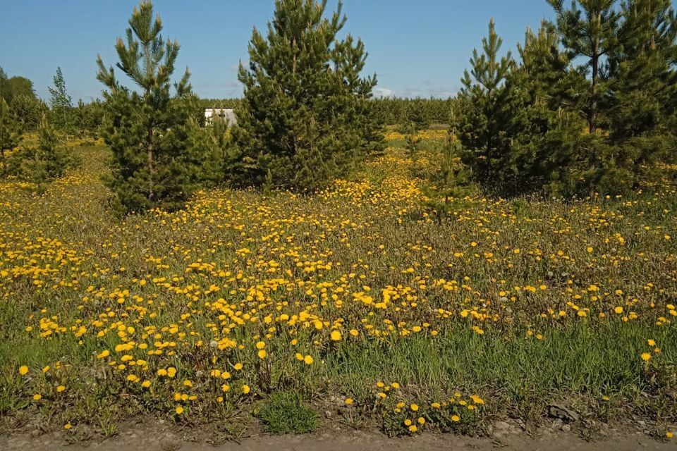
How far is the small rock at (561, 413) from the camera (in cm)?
374.0
